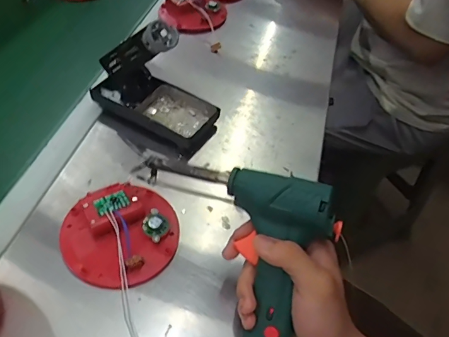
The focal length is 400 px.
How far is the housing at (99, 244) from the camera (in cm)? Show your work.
Edge pixels: (59, 235), (179, 235)
True span ≈ 12.4 cm
Span in the image = 179 - 59 = 120 px
Distance from the camera = focal length * true span / span in the image = 400 * 12.4 / 120 = 41.3 cm
